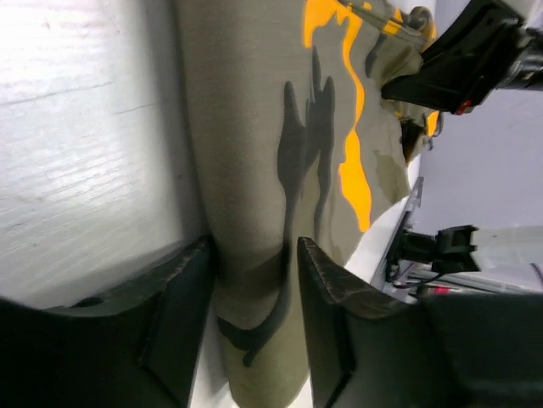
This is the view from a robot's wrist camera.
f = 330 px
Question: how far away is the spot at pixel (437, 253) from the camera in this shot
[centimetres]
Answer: Depth: 65.1 centimetres.

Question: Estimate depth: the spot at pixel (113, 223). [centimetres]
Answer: Looks like 10.7 centimetres.

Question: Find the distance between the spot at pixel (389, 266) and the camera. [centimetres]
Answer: Roughly 65.6 centimetres from the viewpoint.

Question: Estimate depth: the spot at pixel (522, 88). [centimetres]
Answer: About 36.1 centimetres.

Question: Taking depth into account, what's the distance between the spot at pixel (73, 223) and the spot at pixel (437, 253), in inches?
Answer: approx 27.0 inches

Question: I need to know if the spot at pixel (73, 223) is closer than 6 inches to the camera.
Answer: yep

